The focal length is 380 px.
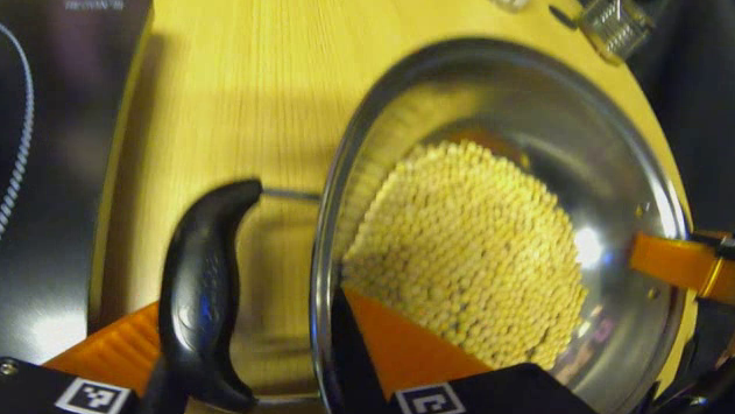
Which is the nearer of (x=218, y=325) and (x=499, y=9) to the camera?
(x=218, y=325)

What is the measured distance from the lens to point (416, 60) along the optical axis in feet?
0.451

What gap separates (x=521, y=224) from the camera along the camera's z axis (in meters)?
0.217

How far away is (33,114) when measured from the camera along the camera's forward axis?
9.5 cm

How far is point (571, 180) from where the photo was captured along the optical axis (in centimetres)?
22.7

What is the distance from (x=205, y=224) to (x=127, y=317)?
1.99 inches

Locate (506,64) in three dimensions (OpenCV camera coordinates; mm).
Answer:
(75, -77, 170)

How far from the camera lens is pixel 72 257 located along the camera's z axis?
9.4 centimetres

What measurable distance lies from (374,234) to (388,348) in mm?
81

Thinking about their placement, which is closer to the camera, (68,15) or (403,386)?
(403,386)

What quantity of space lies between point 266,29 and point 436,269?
192mm

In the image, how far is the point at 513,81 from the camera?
18.2 centimetres

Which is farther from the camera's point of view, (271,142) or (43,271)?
(271,142)

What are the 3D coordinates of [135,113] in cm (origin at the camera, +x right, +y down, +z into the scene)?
(-11.6, -5.2, 15.6)

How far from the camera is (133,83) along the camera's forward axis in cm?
12.6

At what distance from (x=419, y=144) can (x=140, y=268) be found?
0.155m

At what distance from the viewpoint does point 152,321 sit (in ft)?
0.342

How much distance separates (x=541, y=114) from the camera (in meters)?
0.204

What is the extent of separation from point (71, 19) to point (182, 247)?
13.6 cm

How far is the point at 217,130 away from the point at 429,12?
226 mm

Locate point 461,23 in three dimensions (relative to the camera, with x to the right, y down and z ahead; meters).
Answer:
(0.096, -0.178, 0.293)

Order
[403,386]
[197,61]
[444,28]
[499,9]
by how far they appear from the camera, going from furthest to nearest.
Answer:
[499,9] > [444,28] > [197,61] > [403,386]

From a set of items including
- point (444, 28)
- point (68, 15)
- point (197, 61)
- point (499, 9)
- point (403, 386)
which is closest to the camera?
point (403, 386)
